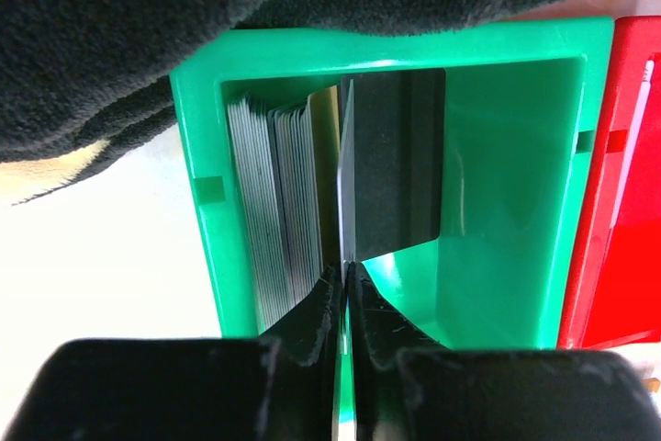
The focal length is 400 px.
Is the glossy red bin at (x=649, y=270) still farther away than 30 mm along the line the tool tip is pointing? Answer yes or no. Yes.
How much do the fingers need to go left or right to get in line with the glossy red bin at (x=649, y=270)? Looks like 176 mm to the right.
